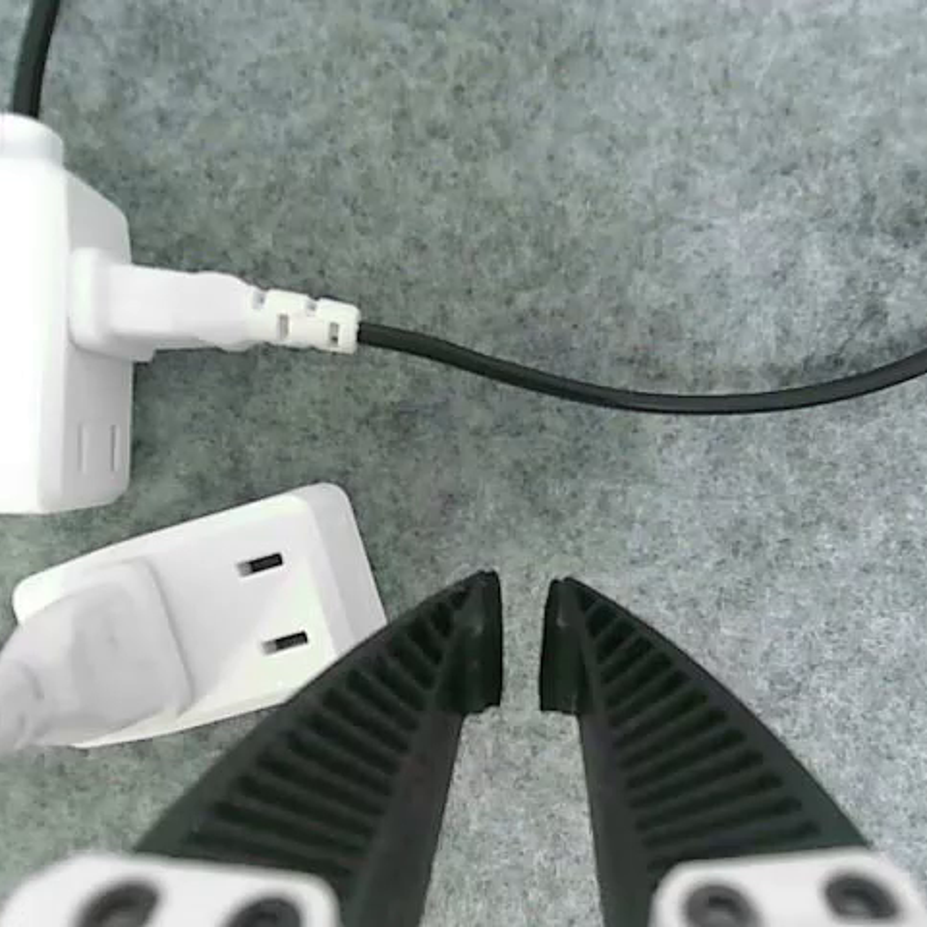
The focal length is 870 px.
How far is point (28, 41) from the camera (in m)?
0.131
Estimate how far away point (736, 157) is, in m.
0.149
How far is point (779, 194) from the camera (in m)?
0.150
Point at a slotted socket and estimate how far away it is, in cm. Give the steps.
Pixel: (228, 589)
Edge pixels: (173, 525), (231, 718)
Span in the image = sqrt((231 - 173)^2 + (718 - 525)^2) = 202 px
Physical span: about 3.0 cm
Distance from the camera = focal length * physical span / span in the image = 870 * 3.0 / 202 = 12.9 cm
